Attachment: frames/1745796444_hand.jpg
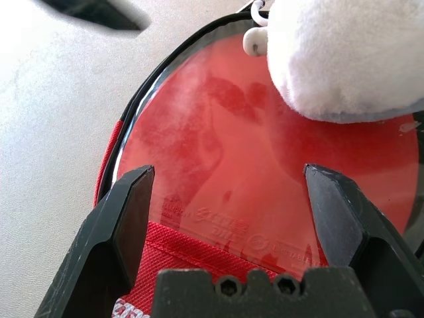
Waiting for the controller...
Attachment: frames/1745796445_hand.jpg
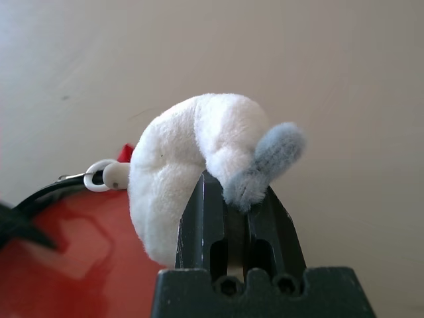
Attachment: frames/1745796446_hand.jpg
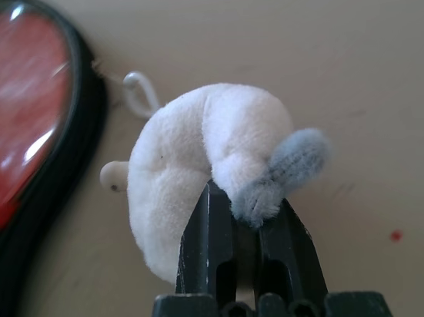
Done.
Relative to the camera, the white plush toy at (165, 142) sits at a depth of 12.0 cm.
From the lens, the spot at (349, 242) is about 13.2 cm away.
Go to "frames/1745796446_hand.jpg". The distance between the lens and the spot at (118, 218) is 15.4 cm.
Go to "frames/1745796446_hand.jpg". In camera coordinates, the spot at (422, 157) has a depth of 14.2 cm.
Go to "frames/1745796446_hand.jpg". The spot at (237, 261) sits 8.3 cm from the camera.
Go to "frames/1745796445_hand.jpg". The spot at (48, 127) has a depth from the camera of 24.4 cm.
